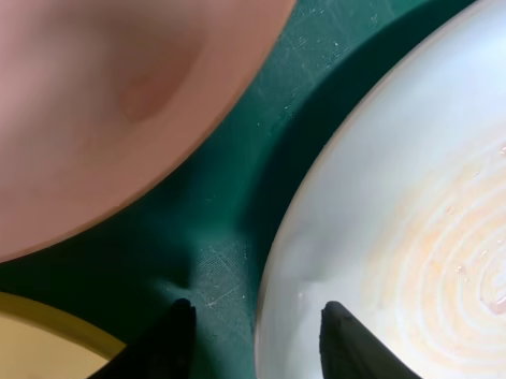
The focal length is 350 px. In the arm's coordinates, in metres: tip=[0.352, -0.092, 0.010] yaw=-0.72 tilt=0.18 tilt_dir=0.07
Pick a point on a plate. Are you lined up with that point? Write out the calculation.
Plate: at (439, 232)
Spot straight below the gripper: (249, 286)
Error right in the image ≈ 0.059 m
Error up in the image ≈ 0.017 m
Image right, in the arm's axes = (cos(yaw), sin(yaw)) = (cos(-0.72), sin(-0.72)) = (0.752, -0.659)
Image up, in the arm's axes = (-sin(yaw), cos(yaw)) = (0.659, 0.752)
Move = error right × image right + error up × image up = 0.059 × (0.752, -0.659) + 0.017 × (0.659, 0.752) = (0.056, -0.026) m
Target = tip + move = (0.352, -0.092) + (0.056, -0.026) = (0.408, -0.118) m
Distance to move = √(0.056² + (-0.026)²) = 0.062 m
Lined up (within 0.02 m)? 0.062 ≥ 0.02, so no
